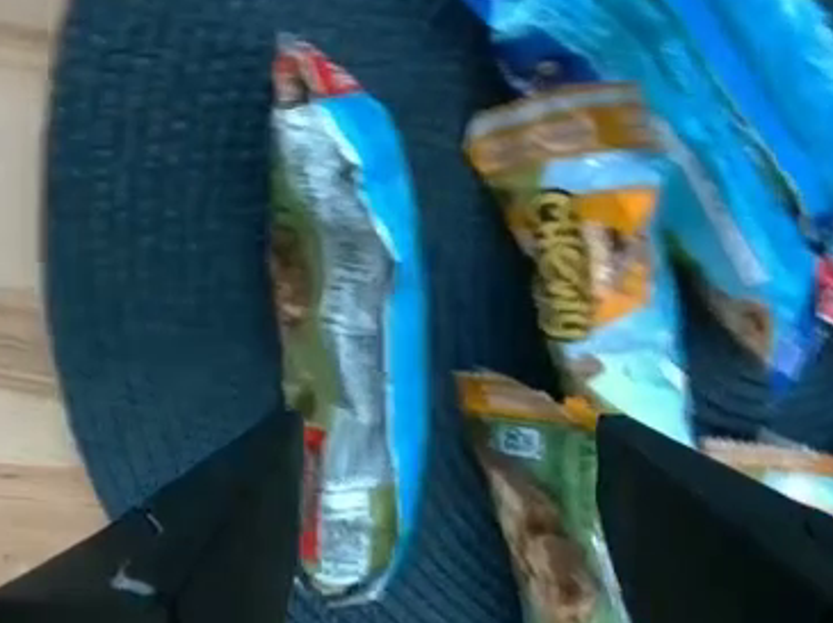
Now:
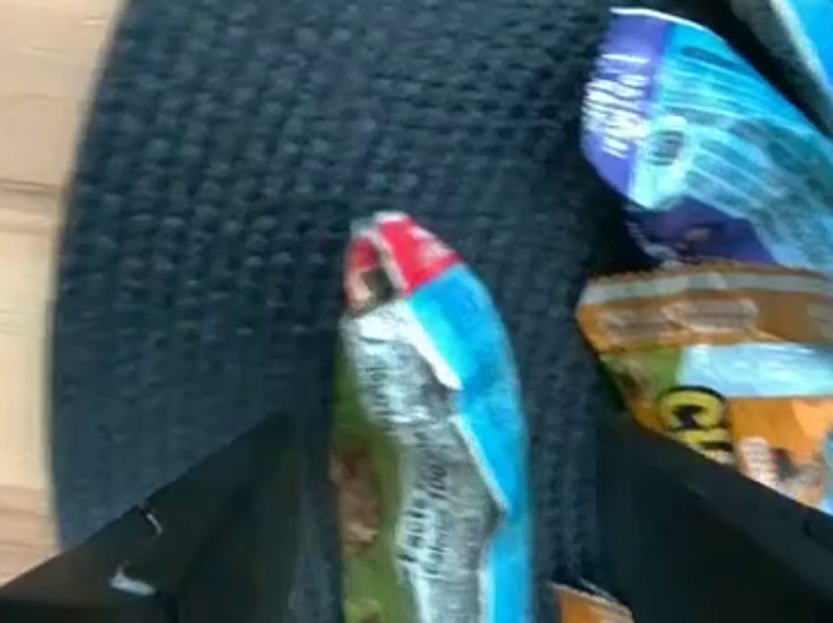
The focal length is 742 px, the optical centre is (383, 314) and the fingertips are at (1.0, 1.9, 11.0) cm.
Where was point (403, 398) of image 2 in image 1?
[320, 176]
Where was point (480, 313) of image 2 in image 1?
[381, 122]
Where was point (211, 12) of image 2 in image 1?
out of view
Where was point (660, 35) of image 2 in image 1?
out of view
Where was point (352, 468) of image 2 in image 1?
[286, 259]
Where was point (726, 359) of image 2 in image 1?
[573, 166]
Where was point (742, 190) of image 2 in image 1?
[576, 27]
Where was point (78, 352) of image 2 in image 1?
[67, 170]
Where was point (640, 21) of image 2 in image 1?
out of view
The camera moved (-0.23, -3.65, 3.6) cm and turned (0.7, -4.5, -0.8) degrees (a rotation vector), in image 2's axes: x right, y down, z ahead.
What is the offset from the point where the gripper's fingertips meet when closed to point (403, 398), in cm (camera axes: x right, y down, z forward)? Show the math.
In image 1: (320, 176)
Lens distortion: small
With the camera's turn undone = (320, 176) rotated by (-0.7, 4.5, 0.8) degrees = (380, 185)
Shift in y = 185 - 398 = -213 px
Pixels from centre = 185 - 314 = -129 px
Depth = (focal length * move down - pixels from centre * move ahead) / shift = (742 * (-3.65) - (-129) * 3.6) / (-213) = (-2708.3 - (-464.4)) / (-213) = -2243.9 / (-213) = 10.5 cm
Right of the camera = (x - centre x) * depth / focal length = (403 - 383) * 10.5 / 742 = 0.3 cm
Down from the camera = (y - centre y) * depth / focal length = (398 - 314) * 10.5 / 742 = 1.2 cm
Offset = (right, down, depth) - fingertips = (0.3, 1.2, 10.5) - (1.0, 1.9, 11.0) = (-0.7, -0.7, -0.5) cm
If I closed now, would that point be between the fingertips? yes
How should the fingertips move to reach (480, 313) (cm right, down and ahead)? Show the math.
In image 1: (381, 122)
Lens distortion: small
With the camera's turn undone = (381, 122) rotated by (-0.7, 4.5, 0.8) degrees = (442, 131)
Shift in y = 131 - 313 = -182 px
Pixels from centre = 131 - 314 = -183 px
Depth = (focal length * move down - pixels from centre * move ahead) / shift = (742 * (-3.65) - (-183) * 3.6) / (-182) = (-2708.3 - (-658.8)) / (-182) = -2049.5 / (-182) = 11.3 cm
Right of the camera = (x - centre x) * depth / focal length = (480 - 383) * 11.3 / 742 = 1.5 cm
Down from the camera = (y - centre y) * depth / focal length = (313 - 314) * 11.3 / 742 = 0.0 cm
Offset = (right, down, depth) - fingertips = (1.5, 0.0, 11.3) - (1.0, 1.9, 11.0) = (0.5, -1.9, 0.3) cm
If I closed now, would that point be between the fingertips? maybe
